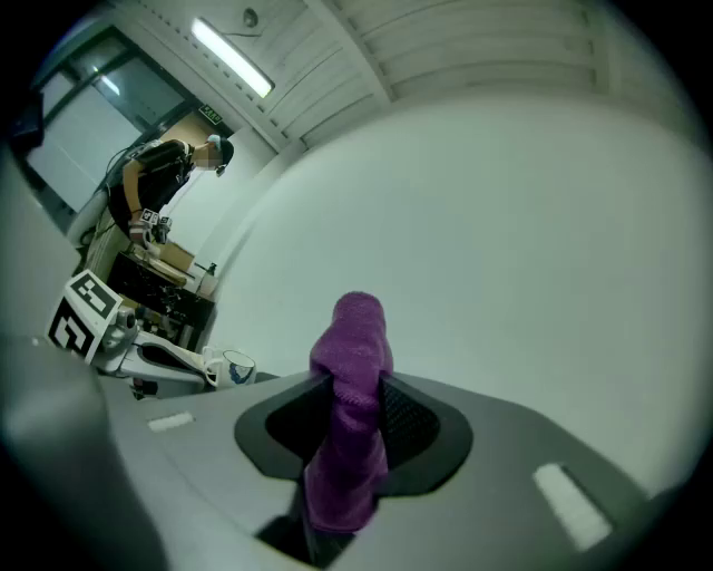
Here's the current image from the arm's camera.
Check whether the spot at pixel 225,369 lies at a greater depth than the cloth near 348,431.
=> yes
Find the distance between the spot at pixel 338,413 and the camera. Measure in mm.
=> About 83 mm.
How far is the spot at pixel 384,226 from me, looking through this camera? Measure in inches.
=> Close to 12.7 in.
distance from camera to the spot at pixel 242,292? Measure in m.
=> Its depth is about 0.571 m.
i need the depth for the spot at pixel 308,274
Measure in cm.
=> That's 38.3 cm.
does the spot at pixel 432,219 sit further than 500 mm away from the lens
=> no
